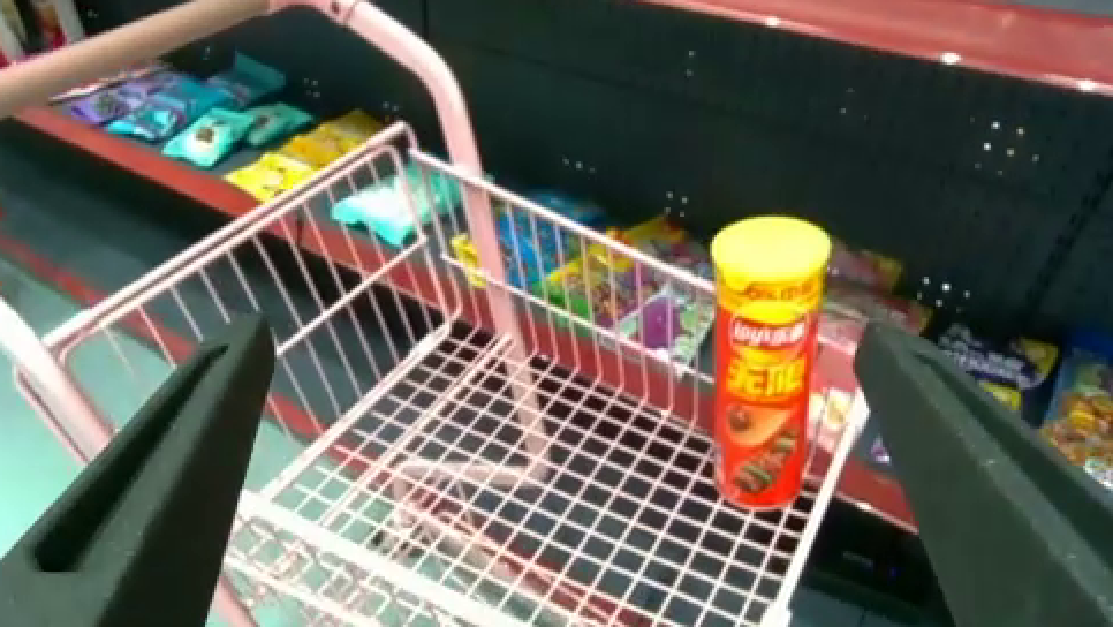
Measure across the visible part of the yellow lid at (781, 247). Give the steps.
True size ≈ 6.9 cm
Edge pixels: (713, 256), (829, 242)
Size in pixels = √((829 - 713)² + (256 - 242)²) = 117 px
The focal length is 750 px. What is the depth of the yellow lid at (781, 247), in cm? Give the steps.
Distance from the camera = focal length × true size / size in pixels = 750 × 6.9 / 117 = 44.2 cm
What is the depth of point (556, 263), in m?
0.91
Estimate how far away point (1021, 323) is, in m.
0.83
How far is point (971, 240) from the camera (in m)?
0.81
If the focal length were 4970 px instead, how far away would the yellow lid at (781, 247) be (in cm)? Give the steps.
Distance from the camera = focal length × true size / size in pixels = 4970 × 6.9 / 117 = 293.1 cm
